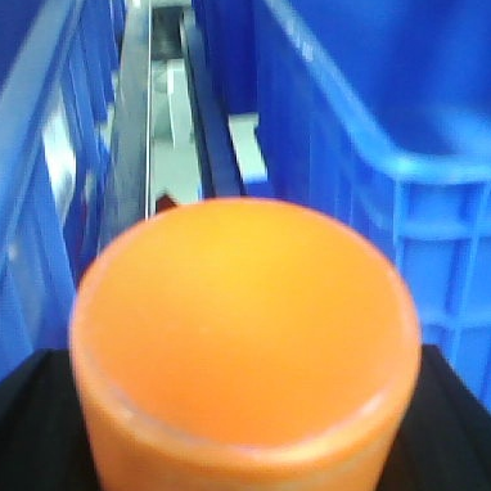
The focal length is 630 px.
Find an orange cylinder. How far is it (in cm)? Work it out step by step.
Position in the image: (243, 312)
Opposite edges: (73, 370), (418, 370)
Size in the image = 418 - 73 = 345 px
Physical size ~ 4.3 cm
Distance from the camera = focal length * physical size / size in the image = 630 * 4.3 / 345 = 7.9 cm
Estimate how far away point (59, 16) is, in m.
0.393
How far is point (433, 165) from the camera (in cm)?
24.5
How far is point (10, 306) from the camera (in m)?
0.246
